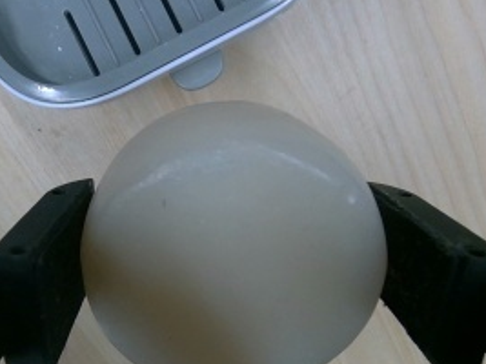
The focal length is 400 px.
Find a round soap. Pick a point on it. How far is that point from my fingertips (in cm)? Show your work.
Where the fingertips would meet: at (223, 204), depth ≈ 11.2 cm
Round soap: at (233, 250), depth ≈ 7.6 cm
Ahead = object depth − fingertip depth = 7.6 − 11.2 = -3.6 cm
Right of the fingertips ≈ -0.1 cm
Down from the fingertips ≈ 0.7 cm
Straight-line distance = √(ahead² + right² + down²) = √((-3.6)² + (-0.1)² + 0.7²) = 3.7 cm
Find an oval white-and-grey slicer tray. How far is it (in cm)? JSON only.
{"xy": [79, 30], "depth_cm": 14.8}
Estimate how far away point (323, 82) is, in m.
0.190
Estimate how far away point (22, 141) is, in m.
0.190
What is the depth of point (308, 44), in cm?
18.4
